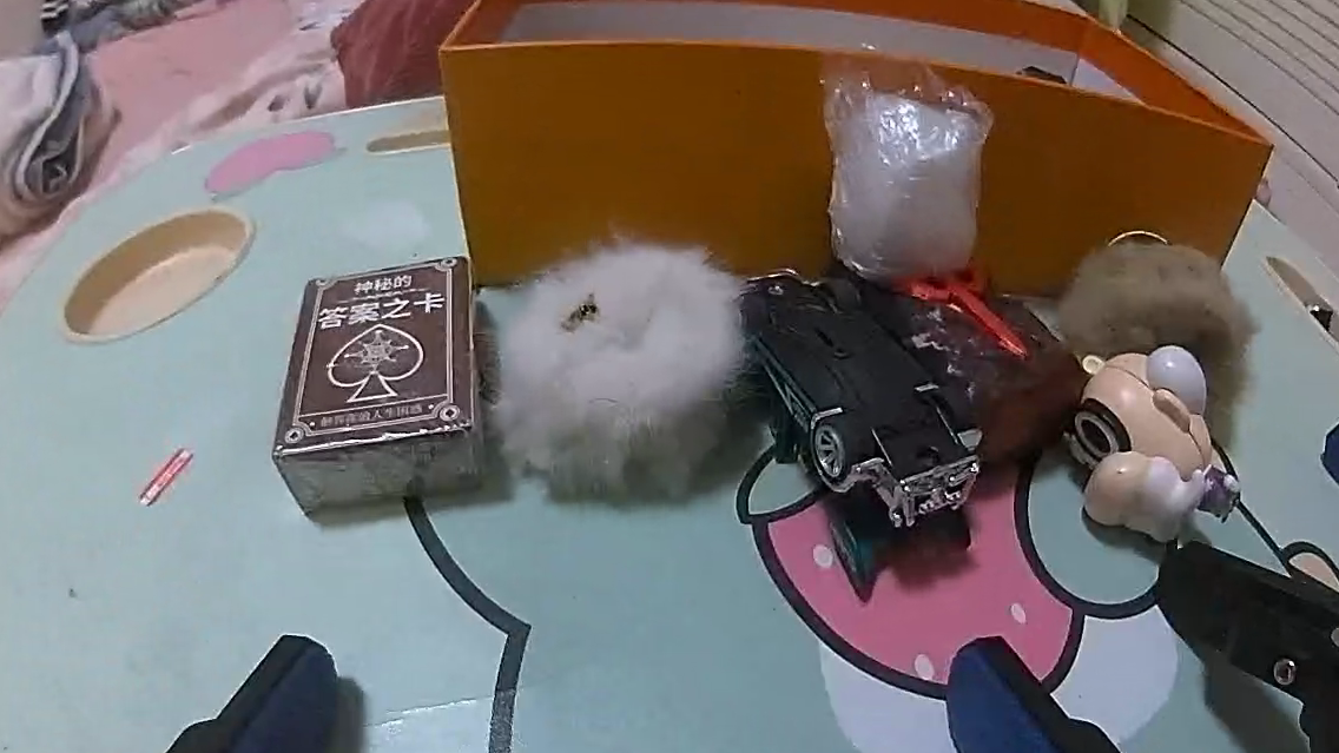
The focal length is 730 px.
1. Quick one: depth of the white fluffy pom-pom at (622, 350) (meters)?
Approximately 0.134 m
2. Give the depth of the glossy black toy car at (865, 414) relative to the camera. Give it in meters.
Approximately 0.123 m
3. Looking at the picture, what's the actual width of the white fluffy pom-pom at (622, 350) (meters)?
Approximately 0.044 m
4. How far apart are the brown card box at (381, 376) and the glossy black toy car at (865, 414) in real space, point to point (meters)?
Approximately 0.093 m
